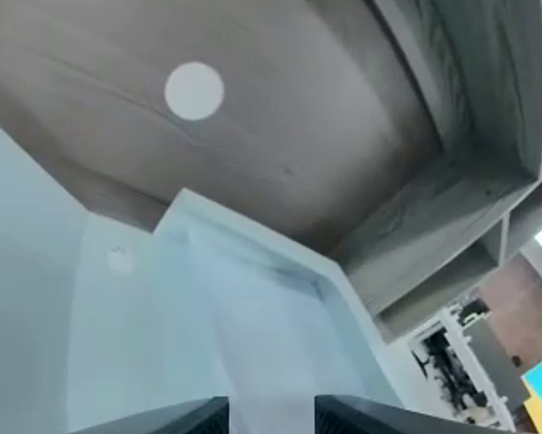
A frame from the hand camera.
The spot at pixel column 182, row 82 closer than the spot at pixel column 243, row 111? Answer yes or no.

yes

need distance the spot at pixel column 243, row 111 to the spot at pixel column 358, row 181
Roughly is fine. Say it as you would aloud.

eighteen centimetres

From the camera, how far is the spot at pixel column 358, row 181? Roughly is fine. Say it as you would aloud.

thirty-four centimetres

